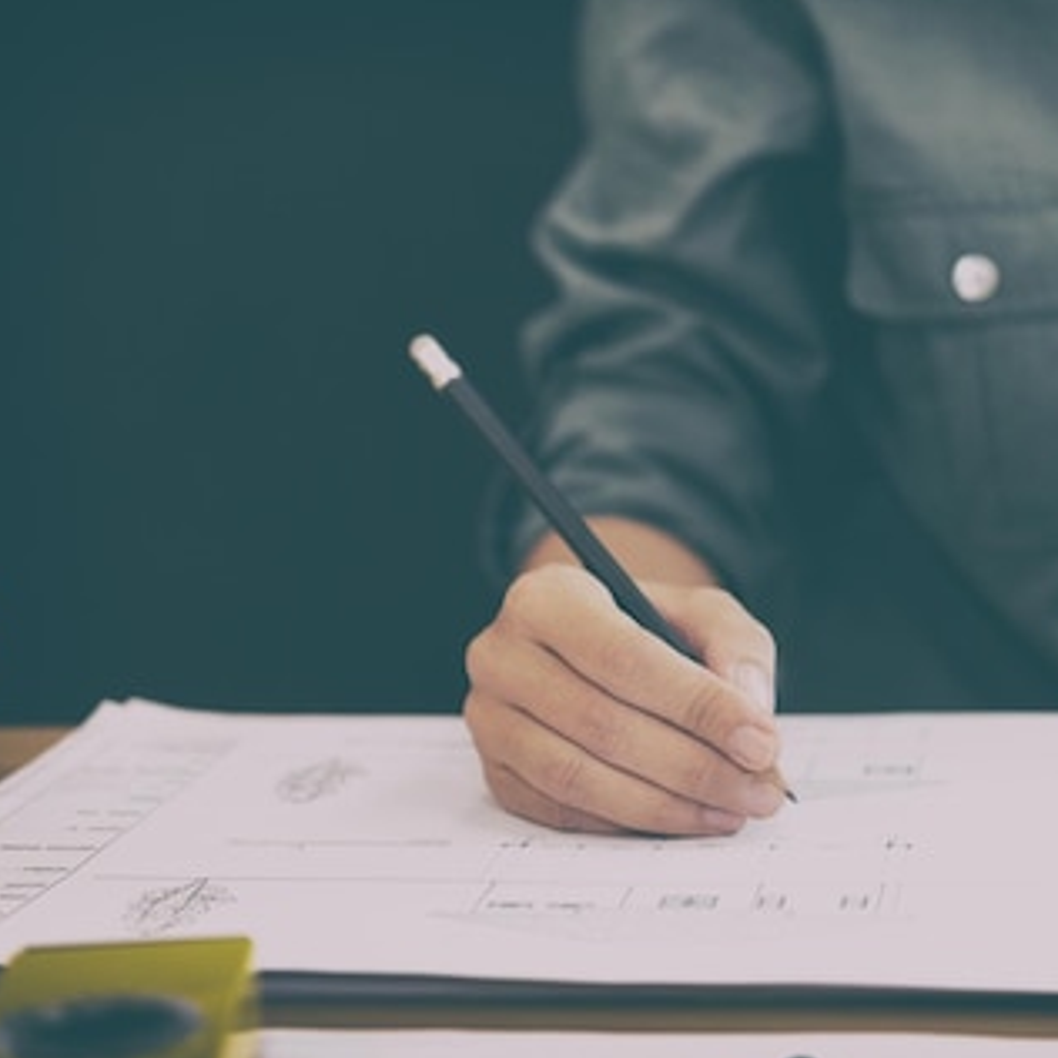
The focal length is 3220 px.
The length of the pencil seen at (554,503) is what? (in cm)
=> 17.6 cm
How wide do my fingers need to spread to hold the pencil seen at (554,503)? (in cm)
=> 0.8 cm
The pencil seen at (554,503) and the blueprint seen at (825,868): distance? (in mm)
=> 149 mm
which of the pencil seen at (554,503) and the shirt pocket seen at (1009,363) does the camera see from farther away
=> The shirt pocket
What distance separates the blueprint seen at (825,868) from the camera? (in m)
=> 0.875 m
